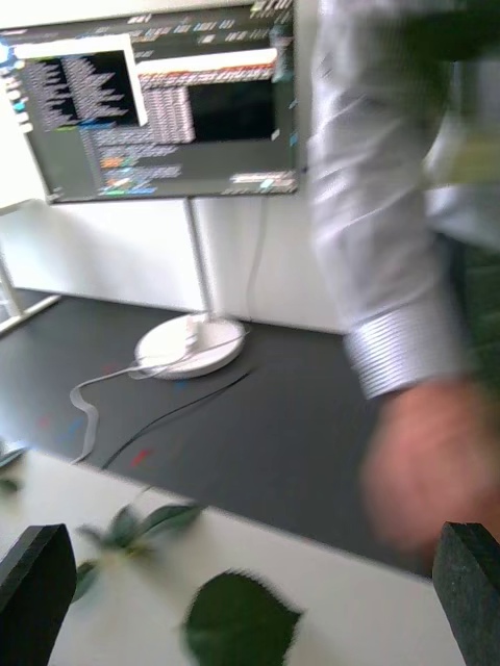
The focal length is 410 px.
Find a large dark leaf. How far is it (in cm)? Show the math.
Location: (228, 618)
Edge pixels: (192, 608), (289, 645)
Span in pixels = √((289 − 192)² + (645 − 608)²) = 104 px
Physical span ≈ 9.0 cm
Depth = focal length × physical span / span in pixels = 410 × 9.0 / 104 = 35.5 cm
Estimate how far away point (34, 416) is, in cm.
185.0
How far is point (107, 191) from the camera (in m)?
2.076
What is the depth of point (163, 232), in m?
2.283
